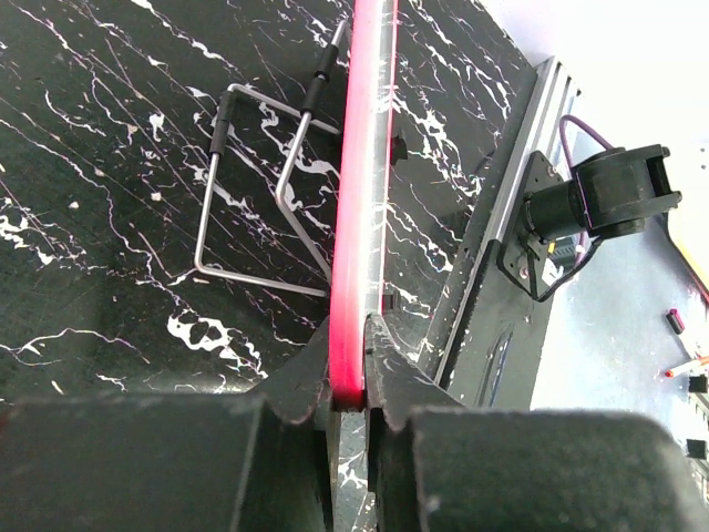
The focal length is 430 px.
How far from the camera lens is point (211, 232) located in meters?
0.311

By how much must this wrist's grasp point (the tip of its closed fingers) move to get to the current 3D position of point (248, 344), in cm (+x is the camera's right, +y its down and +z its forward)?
(-7.6, 3.4, 16.2)

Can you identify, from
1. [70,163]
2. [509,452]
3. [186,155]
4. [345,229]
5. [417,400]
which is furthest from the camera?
[186,155]

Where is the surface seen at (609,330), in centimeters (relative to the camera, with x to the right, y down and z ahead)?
(35.8, 8.6, 60.4)

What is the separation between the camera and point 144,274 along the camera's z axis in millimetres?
281

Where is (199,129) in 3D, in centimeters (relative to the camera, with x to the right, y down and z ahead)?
(-11.7, -10.5, 32.1)

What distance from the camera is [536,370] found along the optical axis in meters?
0.490

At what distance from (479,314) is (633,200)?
0.608 ft

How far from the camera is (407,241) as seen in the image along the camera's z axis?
420 millimetres

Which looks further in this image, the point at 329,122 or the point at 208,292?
the point at 329,122

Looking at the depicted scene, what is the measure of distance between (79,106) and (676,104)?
31.29 inches

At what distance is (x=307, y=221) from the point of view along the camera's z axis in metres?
0.360

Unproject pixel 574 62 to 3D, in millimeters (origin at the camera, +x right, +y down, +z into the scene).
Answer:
(347, -329, 679)

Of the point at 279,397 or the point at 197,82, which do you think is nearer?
the point at 279,397

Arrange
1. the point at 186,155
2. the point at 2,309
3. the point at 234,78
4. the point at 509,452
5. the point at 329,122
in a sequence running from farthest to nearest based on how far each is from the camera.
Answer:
1. the point at 329,122
2. the point at 234,78
3. the point at 186,155
4. the point at 2,309
5. the point at 509,452

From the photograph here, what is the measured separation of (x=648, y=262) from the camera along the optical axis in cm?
72.2

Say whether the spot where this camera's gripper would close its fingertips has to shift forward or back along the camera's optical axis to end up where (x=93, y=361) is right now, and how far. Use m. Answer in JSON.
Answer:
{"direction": "forward", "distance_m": 0.106}

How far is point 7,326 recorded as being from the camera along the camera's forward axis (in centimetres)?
23.6

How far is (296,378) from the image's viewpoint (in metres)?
0.091

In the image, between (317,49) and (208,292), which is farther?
(317,49)

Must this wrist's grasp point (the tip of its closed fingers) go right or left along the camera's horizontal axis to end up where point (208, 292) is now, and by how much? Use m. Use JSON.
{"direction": "left", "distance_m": 0.101}

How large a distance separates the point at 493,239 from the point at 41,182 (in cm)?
42.5

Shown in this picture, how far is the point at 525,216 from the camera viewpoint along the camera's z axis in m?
0.518

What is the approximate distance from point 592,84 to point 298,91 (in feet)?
1.821

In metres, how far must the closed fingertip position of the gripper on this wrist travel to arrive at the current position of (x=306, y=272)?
0.205

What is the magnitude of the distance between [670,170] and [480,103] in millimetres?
222

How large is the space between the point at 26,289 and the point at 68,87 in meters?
0.134
